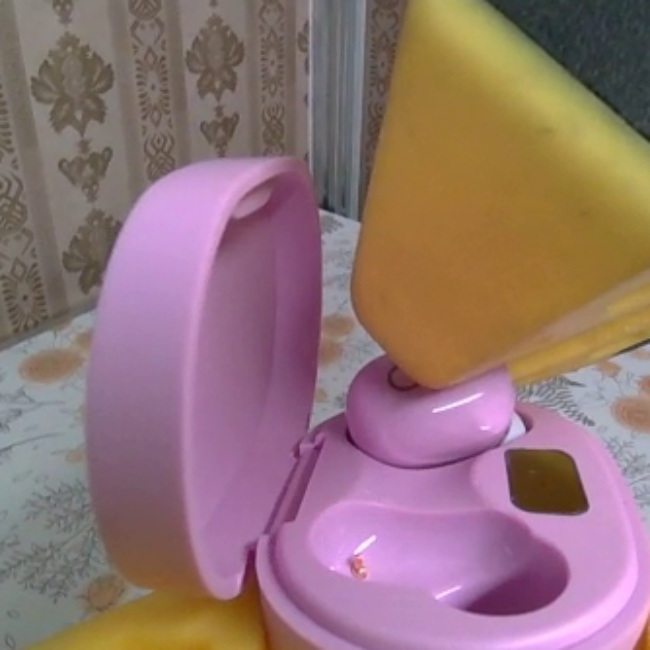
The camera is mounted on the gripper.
**Question:** From the camera's point of view, does the pink earbud need to move closer or farther to get to the pink charging case near 462,631?
A. closer
B. farther
**Answer:** A.

**Question:** For moving the pink earbud to the pink charging case near 462,631, state the direction in the image: up or down.
A. down
B. up
**Answer:** A.

